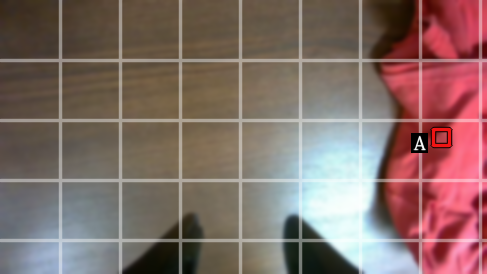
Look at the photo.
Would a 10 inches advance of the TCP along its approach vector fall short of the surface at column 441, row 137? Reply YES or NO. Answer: NO
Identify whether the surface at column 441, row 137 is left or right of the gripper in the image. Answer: right
